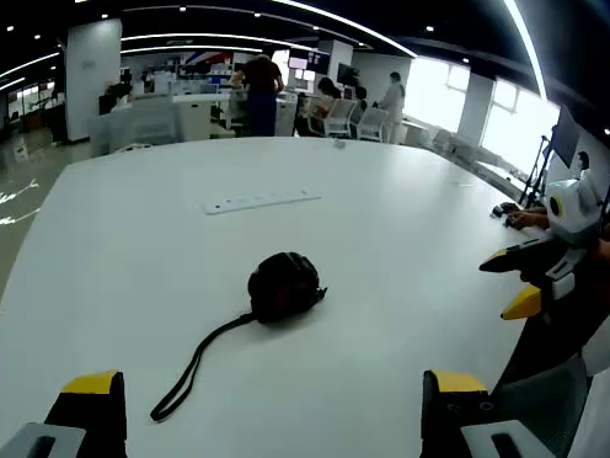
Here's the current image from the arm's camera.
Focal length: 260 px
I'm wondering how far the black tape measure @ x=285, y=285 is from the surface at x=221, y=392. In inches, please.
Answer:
5.6 in.
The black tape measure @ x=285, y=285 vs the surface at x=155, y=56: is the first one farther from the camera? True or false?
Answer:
False.
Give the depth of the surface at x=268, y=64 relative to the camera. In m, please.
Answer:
2.690 m.
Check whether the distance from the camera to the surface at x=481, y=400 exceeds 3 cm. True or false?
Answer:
True.
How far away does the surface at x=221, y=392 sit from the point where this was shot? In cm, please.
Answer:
23.0 cm.
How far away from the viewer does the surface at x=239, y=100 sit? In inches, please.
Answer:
123.5 in.
